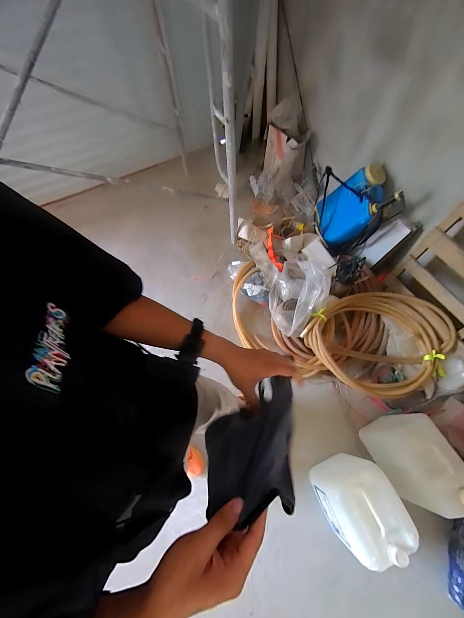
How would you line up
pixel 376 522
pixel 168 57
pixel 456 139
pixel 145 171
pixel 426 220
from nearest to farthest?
pixel 376 522 < pixel 456 139 < pixel 426 220 < pixel 168 57 < pixel 145 171

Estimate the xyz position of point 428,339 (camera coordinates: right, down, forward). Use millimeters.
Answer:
(1117, 173, 1412)

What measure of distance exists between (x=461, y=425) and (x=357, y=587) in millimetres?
902

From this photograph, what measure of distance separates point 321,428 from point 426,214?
1380mm

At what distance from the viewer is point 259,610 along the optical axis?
117.4 cm

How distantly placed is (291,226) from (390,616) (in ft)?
7.07

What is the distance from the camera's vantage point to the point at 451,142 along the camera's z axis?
1256 millimetres

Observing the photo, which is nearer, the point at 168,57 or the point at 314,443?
the point at 314,443

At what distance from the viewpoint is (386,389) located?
1.32 metres

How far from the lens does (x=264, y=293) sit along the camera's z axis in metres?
1.53

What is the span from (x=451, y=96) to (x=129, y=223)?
2.04 metres

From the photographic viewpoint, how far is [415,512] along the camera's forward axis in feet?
3.82

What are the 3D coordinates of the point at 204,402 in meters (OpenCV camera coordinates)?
(-0.072, 0.243, 0.644)

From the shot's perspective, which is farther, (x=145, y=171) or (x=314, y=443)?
(x=145, y=171)

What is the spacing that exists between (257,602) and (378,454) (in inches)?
36.07

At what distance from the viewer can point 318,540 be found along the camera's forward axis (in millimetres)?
1217

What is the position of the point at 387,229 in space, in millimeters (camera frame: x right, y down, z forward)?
(992, -511, 1588)

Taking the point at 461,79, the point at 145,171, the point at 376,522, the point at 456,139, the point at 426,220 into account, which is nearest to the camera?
the point at 376,522

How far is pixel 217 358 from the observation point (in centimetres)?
46.0

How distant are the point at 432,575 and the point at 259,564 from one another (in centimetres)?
77.6

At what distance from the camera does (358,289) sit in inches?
69.65

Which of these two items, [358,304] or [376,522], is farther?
[358,304]

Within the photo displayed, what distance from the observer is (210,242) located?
1.90 metres
